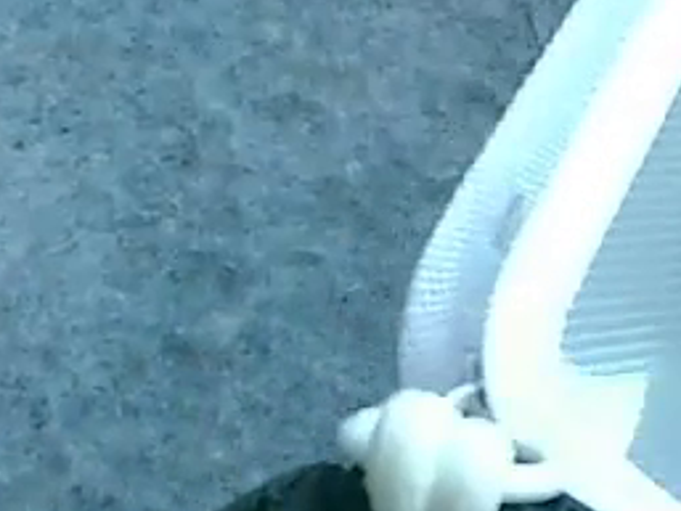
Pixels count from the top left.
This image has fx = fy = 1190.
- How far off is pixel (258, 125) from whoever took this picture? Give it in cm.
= 26.4
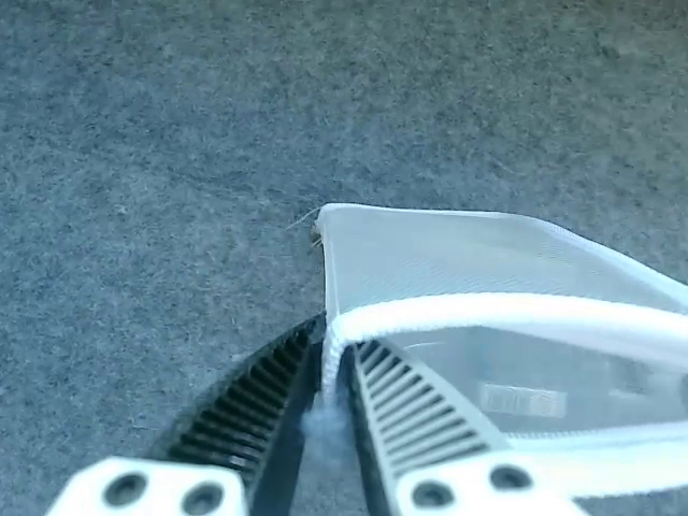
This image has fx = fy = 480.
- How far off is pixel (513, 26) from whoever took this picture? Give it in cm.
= 32.3
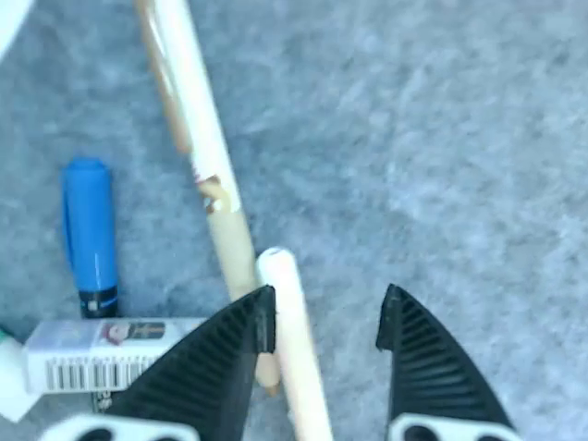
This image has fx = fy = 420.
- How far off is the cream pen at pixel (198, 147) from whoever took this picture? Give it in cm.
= 11.5
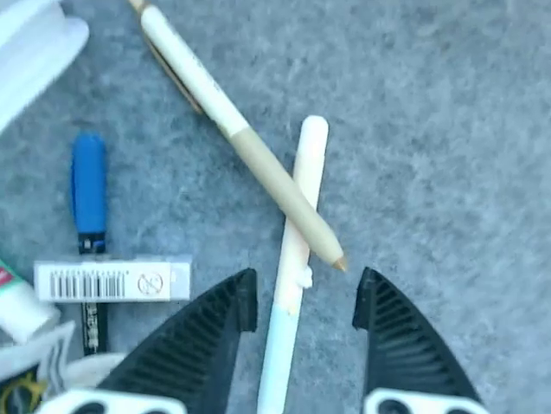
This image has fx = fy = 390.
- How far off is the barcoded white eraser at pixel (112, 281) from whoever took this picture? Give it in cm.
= 16.1
